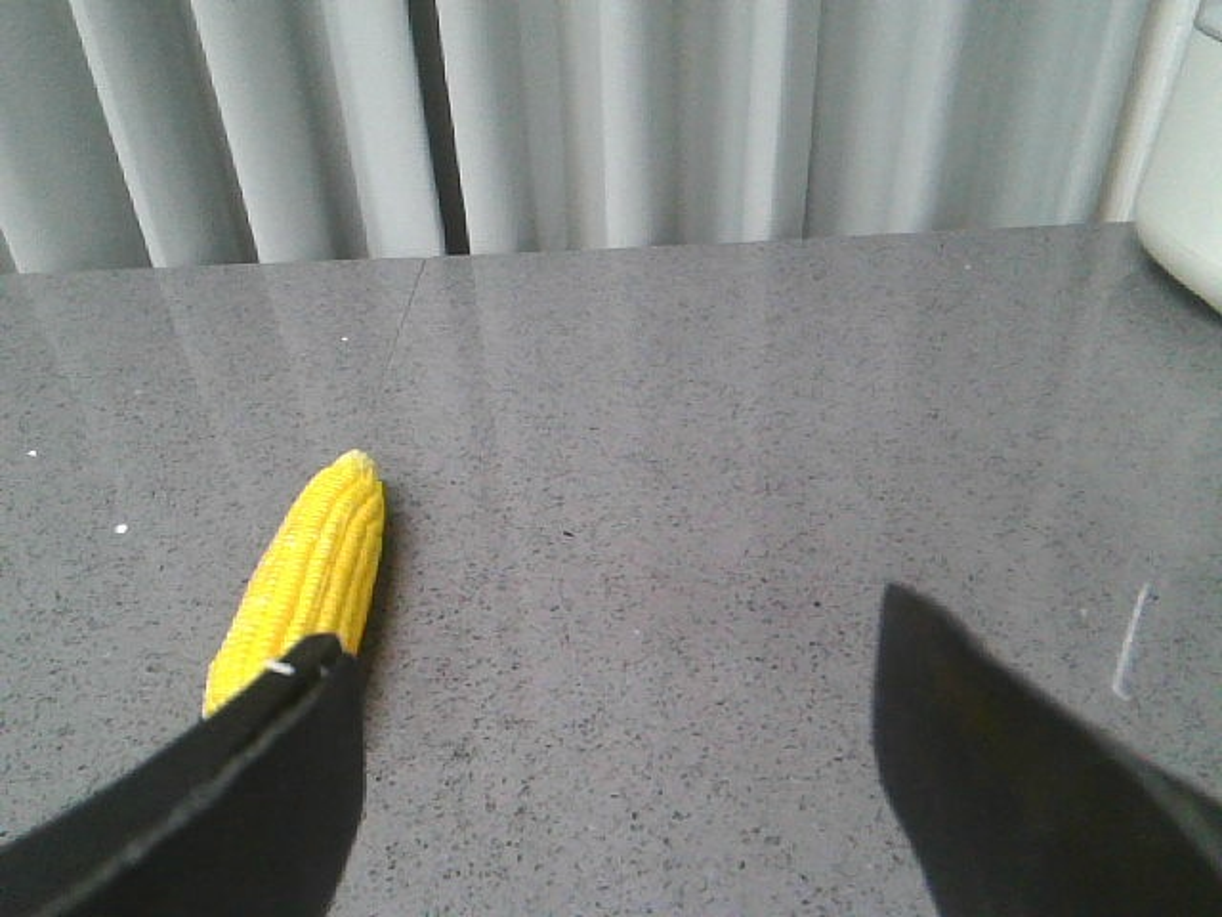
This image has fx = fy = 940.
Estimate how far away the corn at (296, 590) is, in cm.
37.9
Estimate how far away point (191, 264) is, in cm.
78.1
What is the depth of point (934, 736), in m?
0.099
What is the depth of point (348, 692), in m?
0.109
